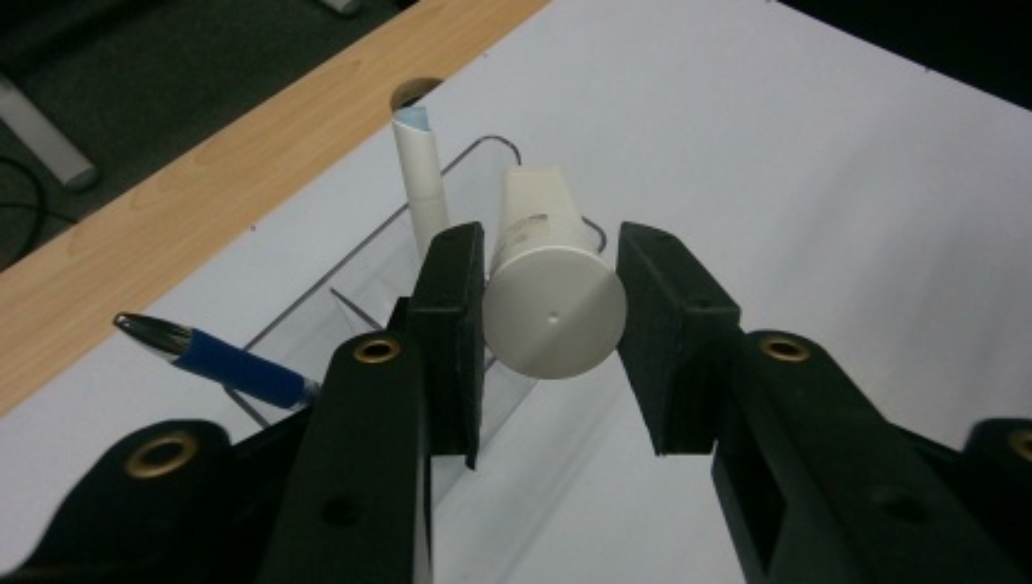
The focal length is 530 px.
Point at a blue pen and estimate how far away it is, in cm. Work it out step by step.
Location: (183, 346)
Edges: (207, 377), (222, 341)
Apparent span = sqrt((222 - 207)^2 + (377 - 341)^2) = 39 px
Physical span: about 1.0 cm
Distance from the camera = focal length * physical span / apparent span = 530 * 1.0 / 39 = 13.6 cm
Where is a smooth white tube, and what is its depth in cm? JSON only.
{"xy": [414, 137], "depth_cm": 16.5}
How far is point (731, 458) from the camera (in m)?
0.08
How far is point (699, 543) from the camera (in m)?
0.23
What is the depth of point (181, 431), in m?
0.06
